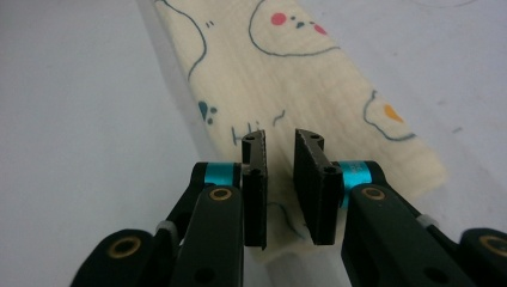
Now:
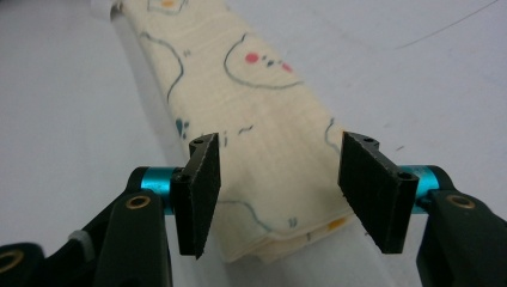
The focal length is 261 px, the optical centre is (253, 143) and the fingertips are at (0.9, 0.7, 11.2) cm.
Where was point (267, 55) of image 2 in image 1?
[296, 15]
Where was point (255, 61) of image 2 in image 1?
[282, 23]
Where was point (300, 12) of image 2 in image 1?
out of view
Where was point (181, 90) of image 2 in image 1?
[205, 70]
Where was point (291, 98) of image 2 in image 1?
[323, 67]
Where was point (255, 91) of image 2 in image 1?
[283, 62]
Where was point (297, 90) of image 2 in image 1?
[331, 56]
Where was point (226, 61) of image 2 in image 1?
[251, 27]
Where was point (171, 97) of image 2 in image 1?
[194, 76]
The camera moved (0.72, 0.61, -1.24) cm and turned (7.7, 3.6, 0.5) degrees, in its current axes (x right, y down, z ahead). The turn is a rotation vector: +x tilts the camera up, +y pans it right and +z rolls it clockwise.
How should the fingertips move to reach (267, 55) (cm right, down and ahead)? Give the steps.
Match in image 1: (296, 15)
Lens distortion: small, but the parallax is too slight for a reliable depth
Estimated depth: about 14.6 cm
Right of the camera = (x - centre x) * depth / focal length = (267 - 253) * 14.6 / 261 = 0.8 cm
Down from the camera = (y - centre y) * depth / focal length = (55 - 143) * 14.6 / 261 = -4.9 cm
From the fingertips = (right, down, depth) - fingertips = (0.8, -4.9, 14.6) - (0.9, 0.7, 11.2) = (-0.1, -5.6, 3.4) cm
Between the fingers? no
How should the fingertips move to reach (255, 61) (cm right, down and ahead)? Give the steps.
Match in image 1: (282, 23)
Lens distortion: small
Without the rotation = (282, 23) rotated by (-7.7, -3.6, -0.5) degrees = (264, 64)
Shift in x = 264 - 255 = 9 px, too small to triangulate
Estimated depth: about 14.4 cm
Right of the camera = (x - centre x) * depth / focal length = (255 - 253) * 14.4 / 261 = 0.1 cm
Down from the camera = (y - centre y) * depth / focal length = (61 - 143) * 14.4 / 261 = -4.5 cm
From the fingertips = (right, down, depth) - fingertips = (0.1, -4.5, 14.4) - (0.9, 0.7, 11.2) = (-0.8, -5.2, 3.2) cm
Between the fingers? no
